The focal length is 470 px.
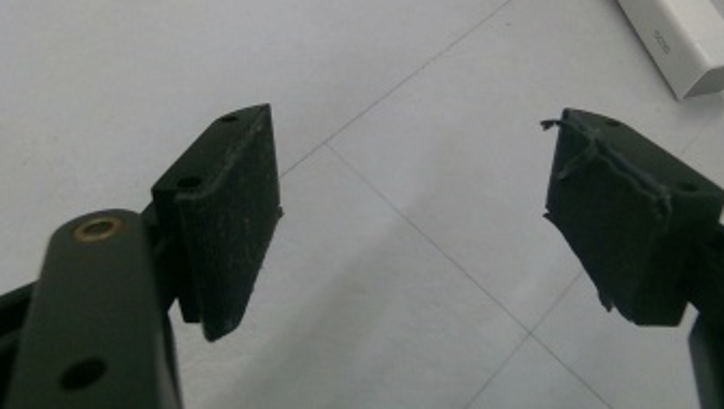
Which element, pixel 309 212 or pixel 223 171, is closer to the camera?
pixel 223 171

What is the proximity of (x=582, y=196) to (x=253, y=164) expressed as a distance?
0.068 metres

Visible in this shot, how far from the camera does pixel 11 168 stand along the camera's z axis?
167 millimetres

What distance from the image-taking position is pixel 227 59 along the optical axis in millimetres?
187

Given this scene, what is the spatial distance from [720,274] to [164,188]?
0.088 m

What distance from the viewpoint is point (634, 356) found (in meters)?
0.132

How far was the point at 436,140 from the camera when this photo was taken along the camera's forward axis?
0.166 metres

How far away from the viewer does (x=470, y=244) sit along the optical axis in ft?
0.487

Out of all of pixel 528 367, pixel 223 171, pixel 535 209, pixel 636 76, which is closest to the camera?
pixel 223 171

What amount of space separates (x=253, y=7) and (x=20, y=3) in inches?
4.06

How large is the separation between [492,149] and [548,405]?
0.272 ft

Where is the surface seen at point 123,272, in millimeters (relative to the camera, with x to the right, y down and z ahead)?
(-34, 10, 69)

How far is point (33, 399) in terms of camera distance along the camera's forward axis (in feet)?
0.171

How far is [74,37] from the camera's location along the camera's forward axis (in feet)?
0.640

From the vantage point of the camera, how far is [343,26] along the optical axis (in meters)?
0.192

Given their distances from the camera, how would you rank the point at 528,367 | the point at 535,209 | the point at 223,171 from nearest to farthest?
the point at 223,171 → the point at 528,367 → the point at 535,209

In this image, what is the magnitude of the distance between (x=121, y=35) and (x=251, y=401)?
0.156 meters

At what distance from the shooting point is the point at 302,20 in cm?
19.4

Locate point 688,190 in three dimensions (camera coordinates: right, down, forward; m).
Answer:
(0.052, -0.002, 0.072)

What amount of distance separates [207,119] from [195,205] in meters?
0.107

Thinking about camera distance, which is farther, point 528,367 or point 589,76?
point 589,76

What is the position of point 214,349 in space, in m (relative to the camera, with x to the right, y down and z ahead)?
(-0.042, 0.042, 0.137)

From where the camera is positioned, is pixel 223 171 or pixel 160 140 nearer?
pixel 223 171
